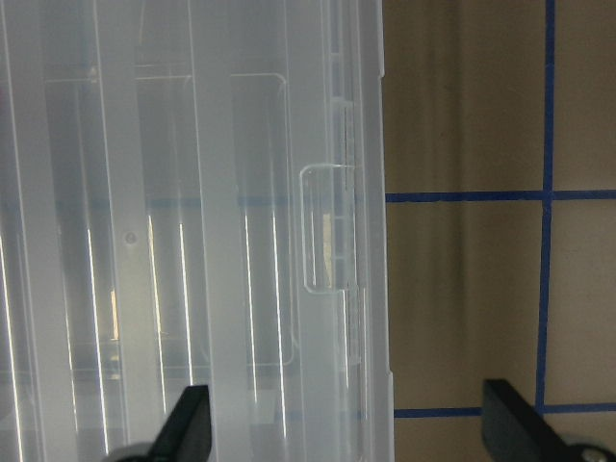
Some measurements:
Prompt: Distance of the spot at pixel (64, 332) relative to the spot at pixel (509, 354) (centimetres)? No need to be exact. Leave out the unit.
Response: 44

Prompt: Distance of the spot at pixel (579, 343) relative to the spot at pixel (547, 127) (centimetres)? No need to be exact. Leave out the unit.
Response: 24

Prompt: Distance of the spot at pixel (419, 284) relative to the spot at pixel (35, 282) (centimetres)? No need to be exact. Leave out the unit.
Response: 36

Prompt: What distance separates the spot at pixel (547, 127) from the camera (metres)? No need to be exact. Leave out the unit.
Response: 0.47

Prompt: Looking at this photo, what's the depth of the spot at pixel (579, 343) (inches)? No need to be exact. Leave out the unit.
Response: 19

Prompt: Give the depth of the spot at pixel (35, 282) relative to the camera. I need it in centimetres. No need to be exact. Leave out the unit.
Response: 35

